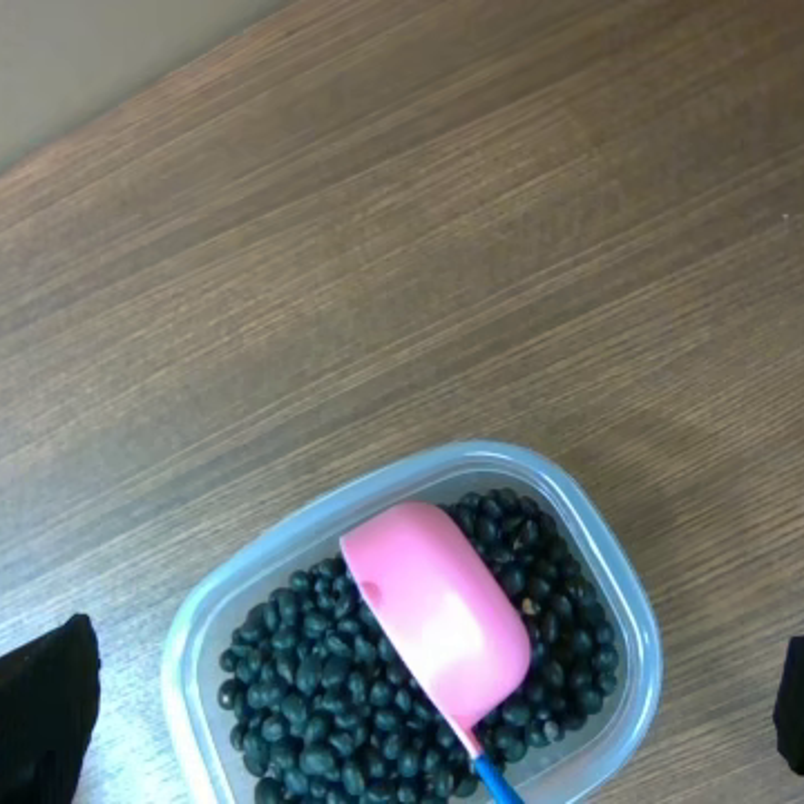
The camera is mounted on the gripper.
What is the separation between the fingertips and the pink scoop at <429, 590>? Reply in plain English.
Measured at the fingertips, my distance to the pink scoop at <429, 590> is 12.4 cm.

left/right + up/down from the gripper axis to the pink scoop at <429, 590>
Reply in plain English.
To center the pink scoop at <429, 590> on the tool axis, the gripper moves 0.7 cm left and 7.1 cm down.

